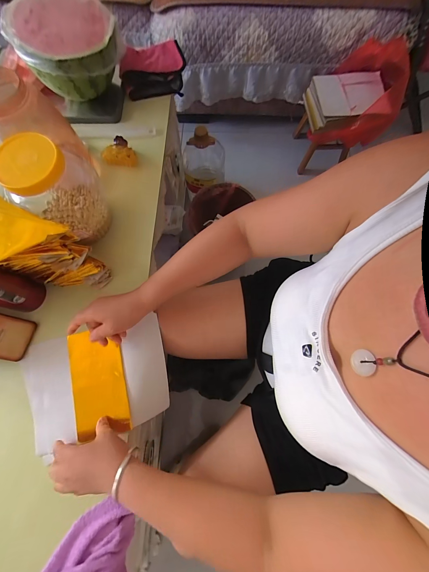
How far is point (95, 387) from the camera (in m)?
0.458
